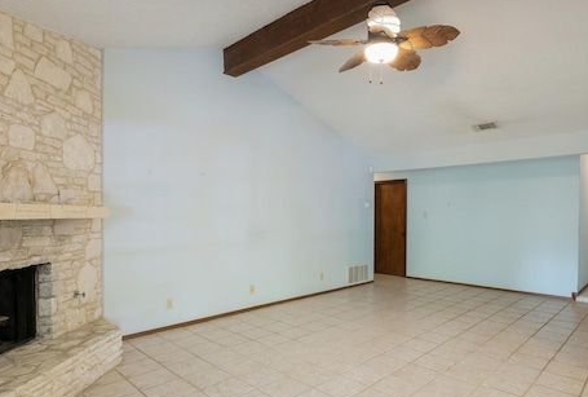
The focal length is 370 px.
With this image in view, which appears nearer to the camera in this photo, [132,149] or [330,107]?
[132,149]

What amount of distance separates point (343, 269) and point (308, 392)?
3.67m

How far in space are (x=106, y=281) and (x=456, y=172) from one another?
564 cm

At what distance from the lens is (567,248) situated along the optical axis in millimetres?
5178

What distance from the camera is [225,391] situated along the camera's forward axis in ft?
9.12

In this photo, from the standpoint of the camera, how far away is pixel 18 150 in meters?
3.05

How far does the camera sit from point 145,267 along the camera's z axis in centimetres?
411

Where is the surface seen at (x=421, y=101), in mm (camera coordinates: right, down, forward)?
(1644, -1231, 4705)

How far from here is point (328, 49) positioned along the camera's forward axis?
4.20m

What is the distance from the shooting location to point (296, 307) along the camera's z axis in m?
5.15

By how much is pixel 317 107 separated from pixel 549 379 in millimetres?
4381

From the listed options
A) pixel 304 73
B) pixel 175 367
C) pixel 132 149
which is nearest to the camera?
pixel 175 367

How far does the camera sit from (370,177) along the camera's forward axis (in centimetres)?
688

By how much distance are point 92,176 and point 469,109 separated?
427 cm

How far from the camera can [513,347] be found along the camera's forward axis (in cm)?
340

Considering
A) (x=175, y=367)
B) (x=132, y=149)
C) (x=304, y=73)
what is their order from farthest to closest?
(x=304, y=73) → (x=132, y=149) → (x=175, y=367)

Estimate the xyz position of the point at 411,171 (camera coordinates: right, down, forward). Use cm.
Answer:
(234, -53, 724)

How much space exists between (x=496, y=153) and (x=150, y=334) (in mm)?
5044

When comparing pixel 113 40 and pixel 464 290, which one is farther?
pixel 464 290

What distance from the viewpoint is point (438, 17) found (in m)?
3.31

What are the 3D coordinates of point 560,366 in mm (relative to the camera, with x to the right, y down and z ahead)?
(2286, 1441, 2927)

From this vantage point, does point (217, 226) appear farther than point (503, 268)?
No

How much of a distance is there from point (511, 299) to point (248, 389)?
4425 millimetres
